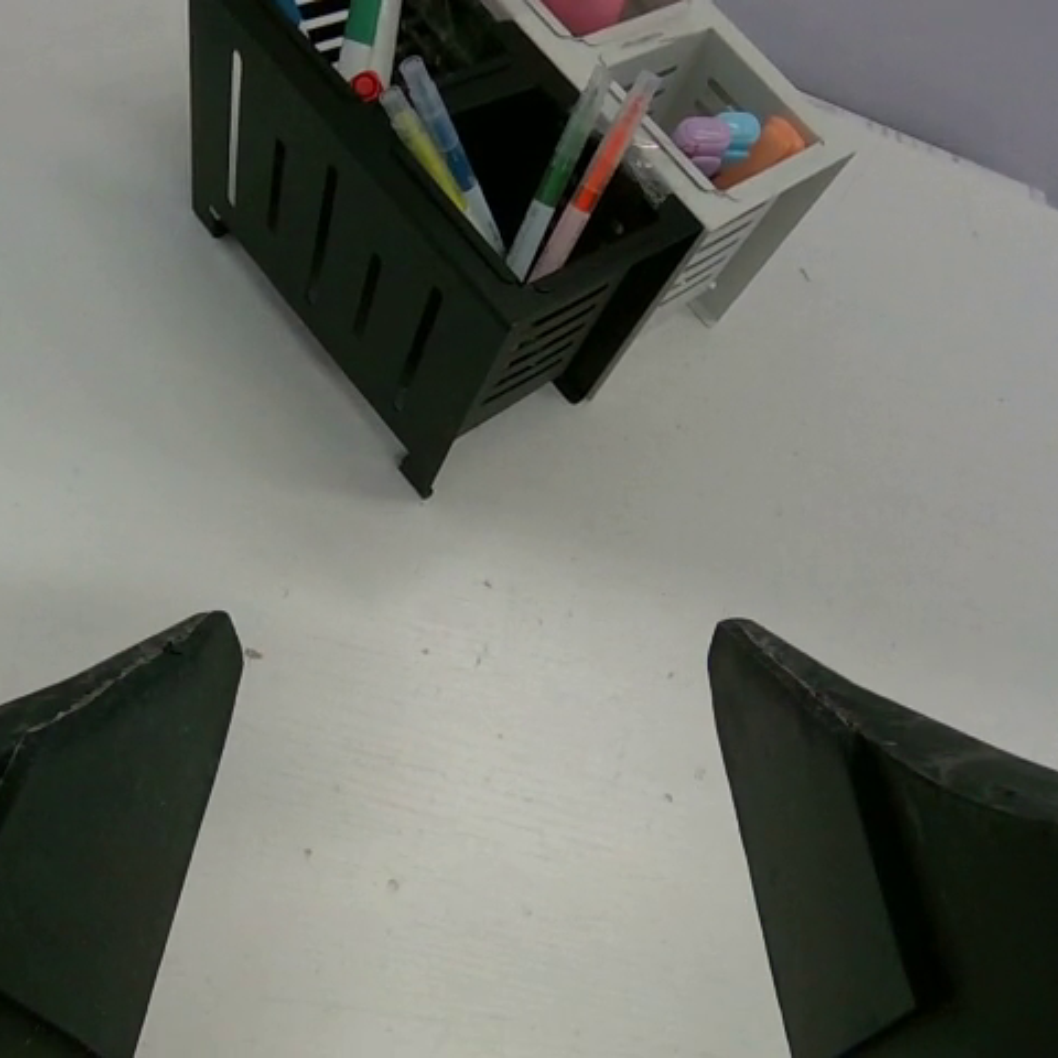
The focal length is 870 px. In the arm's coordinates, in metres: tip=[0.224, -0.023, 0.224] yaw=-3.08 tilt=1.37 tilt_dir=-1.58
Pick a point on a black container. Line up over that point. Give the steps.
Black container: at (413, 303)
Where the gripper would land: (309, 821)
Error right in the picture ≈ 0.006 m
Error up in the picture ≈ 0.170 m
Picture right, in the arm's axes = (cos(yaw), sin(yaw)) = (cos(-3.08), sin(-3.08)) = (-0.998, -0.062)
Picture up, in the arm's axes = (-sin(yaw), cos(yaw)) = (0.062, -0.998)
Move = error right × picture right + error up × picture up = 0.006 × (-0.998, -0.062) + 0.170 × (0.062, -0.998) = (0.005, -0.170) m
Target = tip + move = (0.224, -0.023) + (0.005, -0.170) = (0.229, -0.193) m
Length of the move = √(0.005² + (-0.170)²) = 0.170 m
Lined up already (within 0.02 m)? 0.170 ≥ 0.02, so no
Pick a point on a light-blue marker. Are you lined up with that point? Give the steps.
Light-blue marker: at (426, 100)
Where the gripper would land: (309, 821)
Error right in the picture ≈ -0.003 m
Error up in the picture ≈ 0.219 m
Picture right, in the arm's axes = (cos(yaw), sin(yaw)) = (cos(-3.08), sin(-3.08)) = (-0.998, -0.062)
Picture up, in the arm's axes = (-sin(yaw), cos(yaw)) = (0.062, -0.998)
Move = error right × picture right + error up × picture up = -0.003 × (-0.998, -0.062) + 0.219 × (0.062, -0.998) = (0.017, -0.218) m
Target = tip + move = (0.224, -0.023) + (0.017, -0.218) = (0.241, -0.241) m
Length of the move = √(0.017² + (-0.218)²) = 0.219 m
Lined up (within 0.02 m)? 0.219 ≥ 0.02, so no
